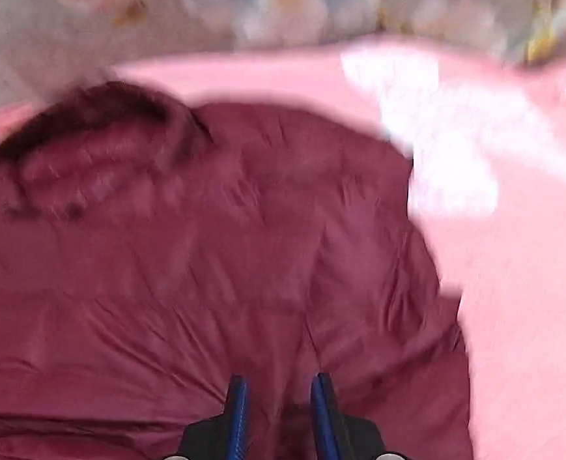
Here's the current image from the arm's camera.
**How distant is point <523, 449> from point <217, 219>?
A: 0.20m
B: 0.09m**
A: 0.20m

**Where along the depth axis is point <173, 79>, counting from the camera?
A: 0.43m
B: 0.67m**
A: 0.43m

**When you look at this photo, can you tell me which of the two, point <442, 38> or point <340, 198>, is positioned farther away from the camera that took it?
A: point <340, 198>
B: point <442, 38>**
B: point <442, 38>

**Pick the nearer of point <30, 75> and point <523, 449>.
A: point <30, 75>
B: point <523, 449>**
B: point <523, 449>

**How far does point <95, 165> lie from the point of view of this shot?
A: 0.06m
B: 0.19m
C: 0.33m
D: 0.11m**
C: 0.33m

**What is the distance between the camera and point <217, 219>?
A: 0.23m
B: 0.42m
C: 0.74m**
A: 0.23m

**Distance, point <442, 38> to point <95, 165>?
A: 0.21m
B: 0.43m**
B: 0.43m

